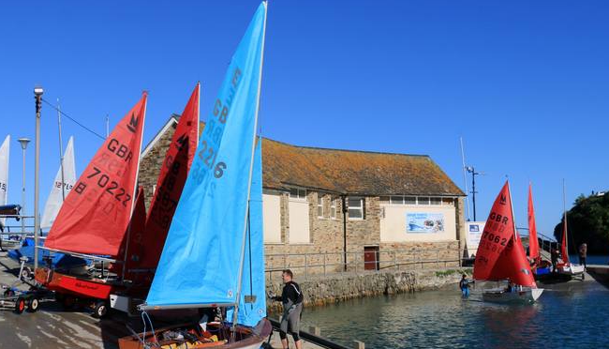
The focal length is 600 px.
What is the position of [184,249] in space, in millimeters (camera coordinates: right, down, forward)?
(-1908, 1181, 9467)

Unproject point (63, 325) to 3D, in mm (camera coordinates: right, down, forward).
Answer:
(-5342, 3330, 13163)

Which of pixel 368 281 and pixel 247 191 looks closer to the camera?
pixel 247 191

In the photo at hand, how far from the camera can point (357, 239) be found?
35025mm

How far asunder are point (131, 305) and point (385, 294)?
69.2ft

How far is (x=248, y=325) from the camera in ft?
34.8

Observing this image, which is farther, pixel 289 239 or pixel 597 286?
pixel 597 286

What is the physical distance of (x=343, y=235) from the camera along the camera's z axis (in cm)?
3433

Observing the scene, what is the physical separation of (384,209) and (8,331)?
26.7 meters

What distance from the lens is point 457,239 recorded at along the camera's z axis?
127 feet

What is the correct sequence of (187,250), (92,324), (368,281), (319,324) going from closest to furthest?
(187,250)
(92,324)
(319,324)
(368,281)

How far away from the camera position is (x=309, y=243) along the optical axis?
3060cm

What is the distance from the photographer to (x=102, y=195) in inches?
582

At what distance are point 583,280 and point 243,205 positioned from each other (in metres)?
32.1

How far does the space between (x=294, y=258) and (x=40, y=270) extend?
15673 mm

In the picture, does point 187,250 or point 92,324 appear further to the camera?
point 92,324

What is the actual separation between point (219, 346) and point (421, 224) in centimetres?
2993

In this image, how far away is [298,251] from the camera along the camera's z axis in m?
29.3

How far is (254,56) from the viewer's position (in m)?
10.2

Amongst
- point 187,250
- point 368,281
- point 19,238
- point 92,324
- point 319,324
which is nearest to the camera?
point 187,250

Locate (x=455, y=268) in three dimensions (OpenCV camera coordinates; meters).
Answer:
(9.23, 5.75, 36.58)

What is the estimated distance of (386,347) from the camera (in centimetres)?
1634

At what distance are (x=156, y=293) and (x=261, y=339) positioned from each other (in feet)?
6.06
